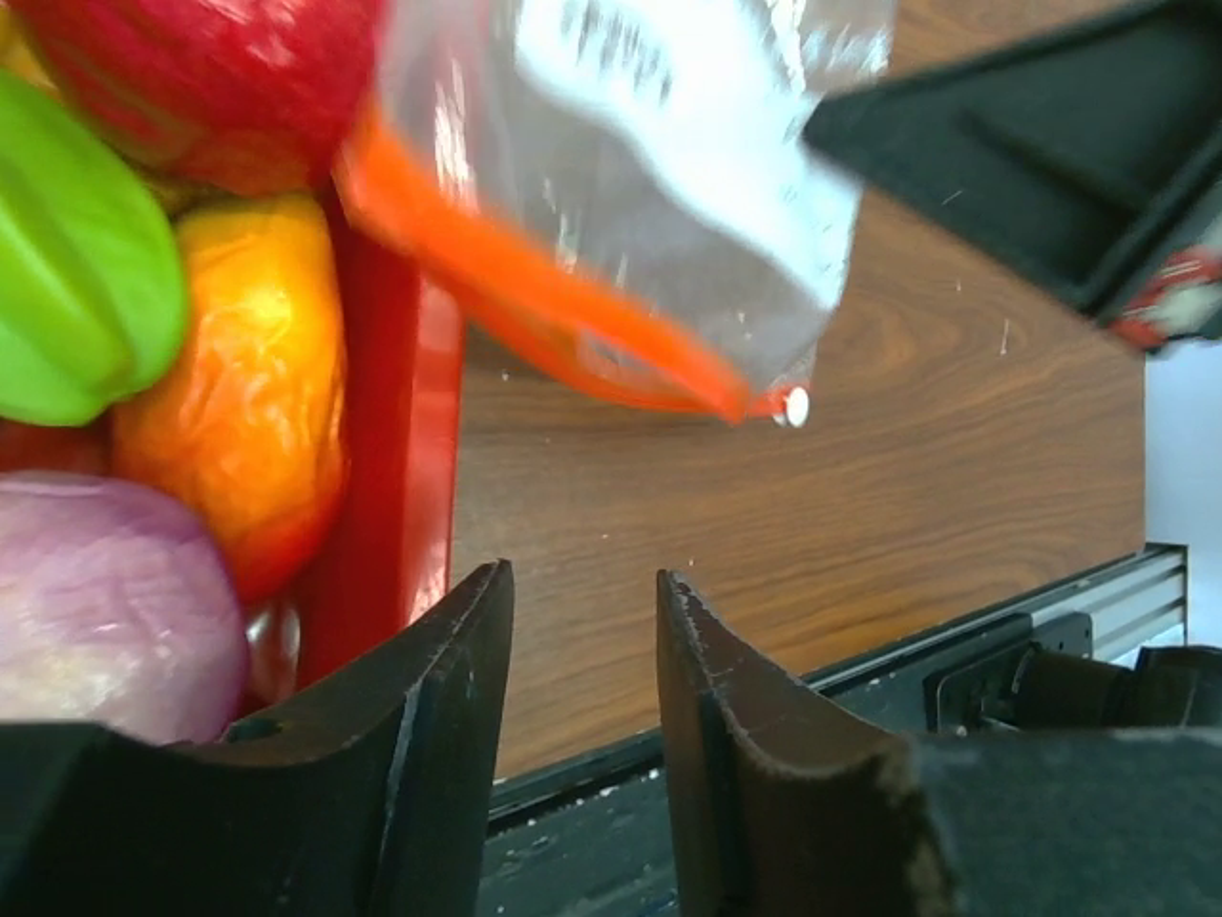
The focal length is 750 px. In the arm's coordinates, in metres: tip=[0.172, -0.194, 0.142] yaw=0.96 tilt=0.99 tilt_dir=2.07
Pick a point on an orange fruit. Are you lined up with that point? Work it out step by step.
Orange fruit: pixel (235, 434)
Going straight down, the gripper lands at: (381, 537)
Gap right in the image ≈ -0.053 m
Gap up in the image ≈ 0.032 m
Image right, in the arm's axes = (cos(yaw), sin(yaw)) = (cos(0.96), sin(0.96)) = (0.574, 0.819)
Image up, in the arm's axes = (-sin(yaw), cos(yaw)) = (-0.819, 0.574)
Move = gap right · image right + gap up · image up = -0.053 · (0.574, 0.819) + 0.032 · (-0.819, 0.574) = (-0.057, -0.025) m
Goal = tip + move = (0.172, -0.194) + (-0.057, -0.025) = (0.115, -0.219) m
Length of the move = √((-0.057)² + (-0.025)²) = 0.062 m
Lined up (within 0.02 m)? 0.062 ≥ 0.02, so no
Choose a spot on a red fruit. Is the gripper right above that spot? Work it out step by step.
Red fruit: pixel (231, 94)
Going straight down, the gripper lands at: (381, 537)
Gap right in the image ≈ -0.059 m
Gap up in the image ≈ 0.097 m
Image right, in the arm's axes = (cos(yaw), sin(yaw)) = (cos(0.96), sin(0.96)) = (0.574, 0.819)
Image up, in the arm's axes = (-sin(yaw), cos(yaw)) = (-0.819, 0.574)
Move = gap right · image right + gap up · image up = -0.059 · (0.574, 0.819) + 0.097 · (-0.819, 0.574) = (-0.113, 0.007) m
Goal = tip + move = (0.172, -0.194) + (-0.113, 0.007) = (0.059, -0.187) m
Length of the move = √((-0.113)² + 0.007²) = 0.113 m
Lined up (within 0.02 m)? 0.113 ≥ 0.02, so no
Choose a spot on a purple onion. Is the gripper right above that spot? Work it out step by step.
Purple onion: pixel (121, 612)
Going straight down, the gripper lands at: (381, 537)
Gap right in the image ≈ -0.076 m
Gap up in the image ≈ -0.005 m
Image right, in the arm's axes = (cos(yaw), sin(yaw)) = (cos(0.96), sin(0.96)) = (0.574, 0.819)
Image up, in the arm's axes = (-sin(yaw), cos(yaw)) = (-0.819, 0.574)
Move = gap right · image right + gap up · image up = -0.076 · (0.574, 0.819) + (-0.005) · (-0.819, 0.574) = (-0.040, -0.065) m
Goal = tip + move = (0.172, -0.194) + (-0.040, -0.065) = (0.132, -0.259) m
Length of the move = √((-0.040)² + (-0.065)²) = 0.076 m
Lined up (within 0.02 m)? 0.076 ≥ 0.02, so no
